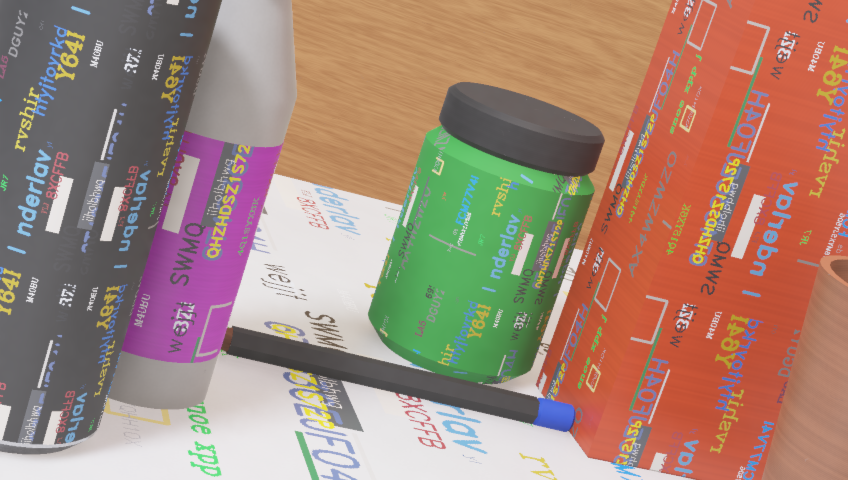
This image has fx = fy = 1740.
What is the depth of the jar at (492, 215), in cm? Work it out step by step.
Real span ≈ 10.5 cm
Opposite edges: (440, 373), (532, 97)
Apparent span = √((532 − 440)² + (373 − 97)²) = 291 px
Depth = focal length × real span ÷ apparent span = 1740 × 10.5 ÷ 291 = 62.8 cm
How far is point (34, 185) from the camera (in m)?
0.421
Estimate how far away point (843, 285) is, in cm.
49.2
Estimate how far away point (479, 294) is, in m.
0.595
